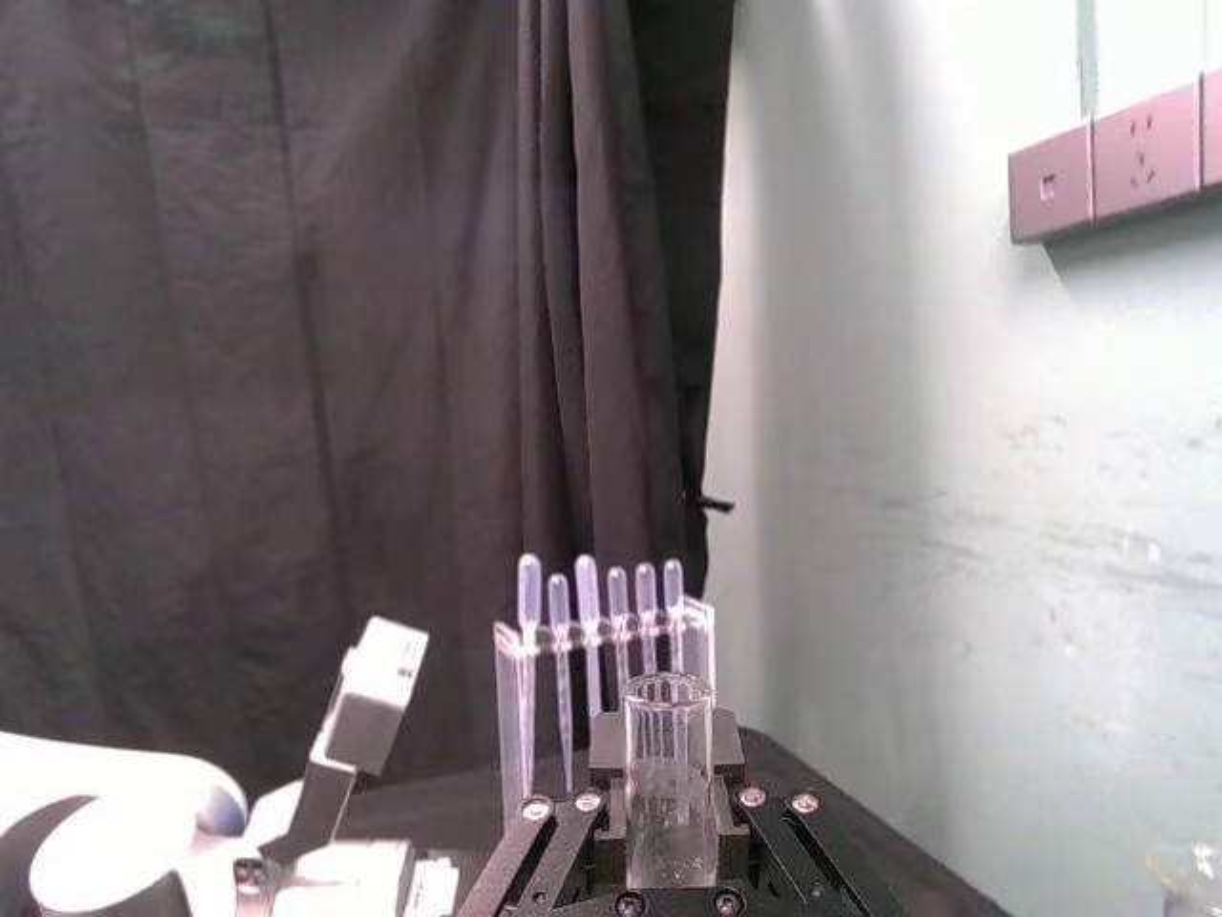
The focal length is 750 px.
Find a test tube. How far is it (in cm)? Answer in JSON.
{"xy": [655, 831], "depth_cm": 14.4}
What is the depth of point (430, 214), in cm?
113.9
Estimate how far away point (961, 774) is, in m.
0.919
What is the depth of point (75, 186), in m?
1.064
